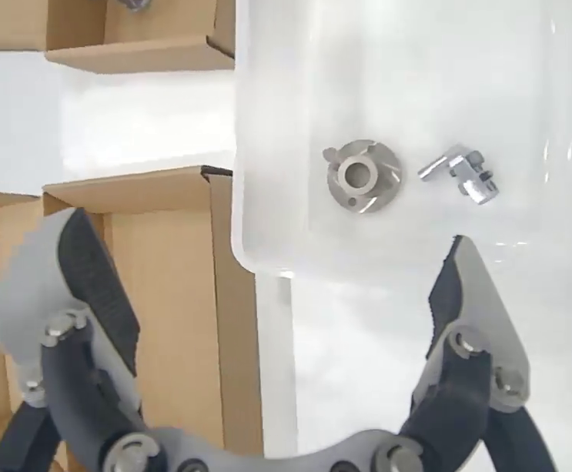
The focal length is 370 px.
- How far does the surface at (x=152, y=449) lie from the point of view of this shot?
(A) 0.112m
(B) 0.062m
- B
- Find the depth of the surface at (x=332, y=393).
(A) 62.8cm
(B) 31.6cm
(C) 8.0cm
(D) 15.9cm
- B
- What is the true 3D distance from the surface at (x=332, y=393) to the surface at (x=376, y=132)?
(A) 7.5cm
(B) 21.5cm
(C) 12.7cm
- B
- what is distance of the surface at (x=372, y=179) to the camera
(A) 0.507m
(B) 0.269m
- B
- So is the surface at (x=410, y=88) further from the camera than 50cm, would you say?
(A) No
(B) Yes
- A
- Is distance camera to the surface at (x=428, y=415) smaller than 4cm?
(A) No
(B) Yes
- A
